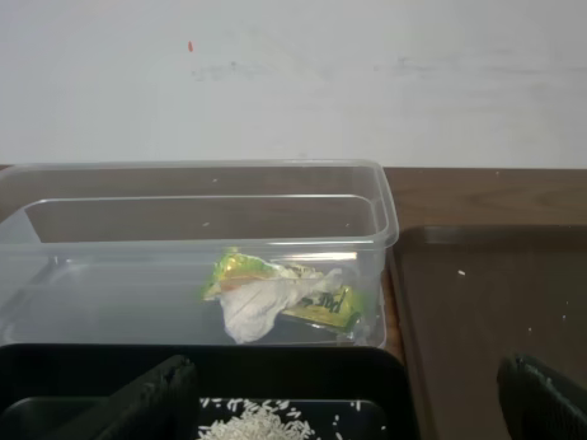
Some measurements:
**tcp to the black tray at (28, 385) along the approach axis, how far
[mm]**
About 127 millimeters.

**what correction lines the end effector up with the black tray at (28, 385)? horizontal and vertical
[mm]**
Left by 211 millimeters / down by 141 millimeters.

